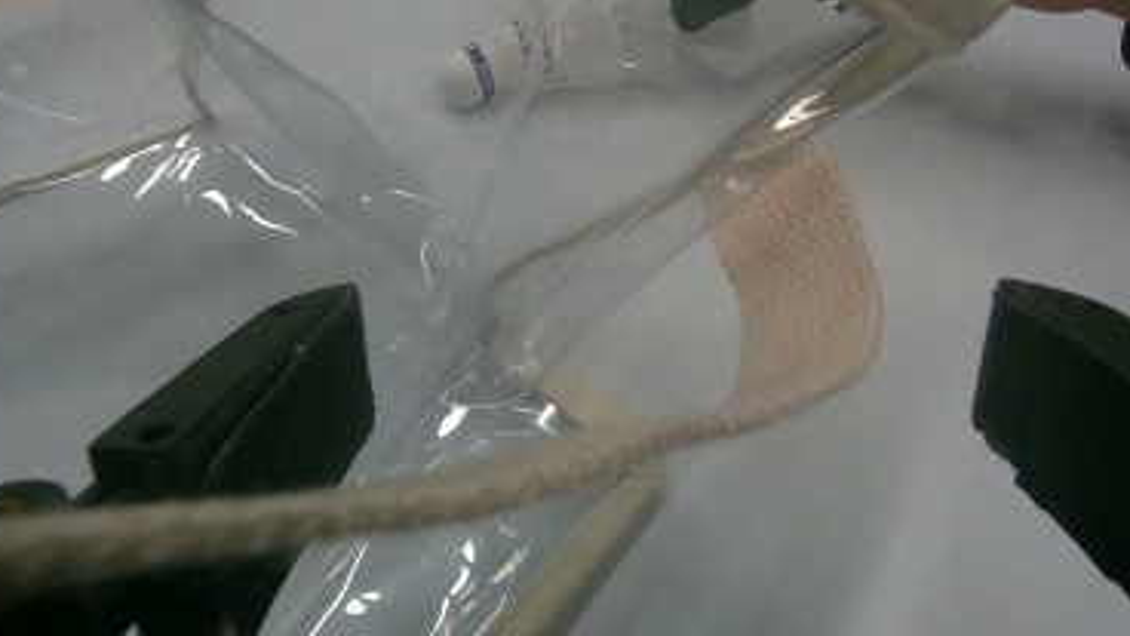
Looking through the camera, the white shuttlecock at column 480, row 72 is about 303 mm away.
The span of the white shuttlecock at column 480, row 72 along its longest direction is 46 mm.
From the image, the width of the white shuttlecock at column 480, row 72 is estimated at 26 mm.
